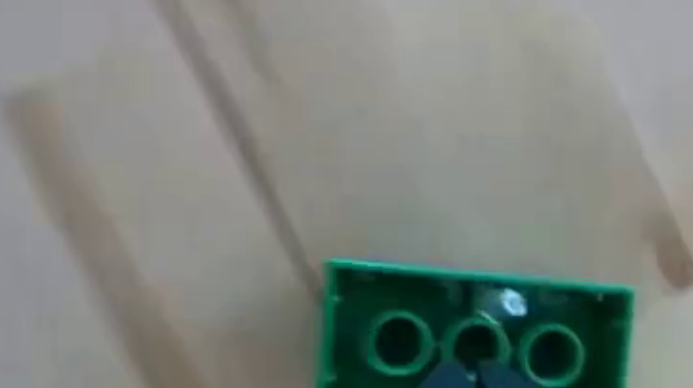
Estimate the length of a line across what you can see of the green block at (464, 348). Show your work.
Real span: about 6.1 cm
Edges: (322, 337), (628, 361)
Span in pixels = sqrt((628 - 322)^2 + (361 - 337)^2) = 307 px
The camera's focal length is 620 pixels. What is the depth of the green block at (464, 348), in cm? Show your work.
Depth = focal length * real span / span in pixels = 620 * 6.1 / 307 = 12.3 cm
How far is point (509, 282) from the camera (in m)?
0.12
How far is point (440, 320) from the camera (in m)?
0.12
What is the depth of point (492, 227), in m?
0.15
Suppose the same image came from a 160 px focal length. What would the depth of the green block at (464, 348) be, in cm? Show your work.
Depth = focal length * real span / span in pixels = 160 * 6.1 / 307 = 3.2 cm
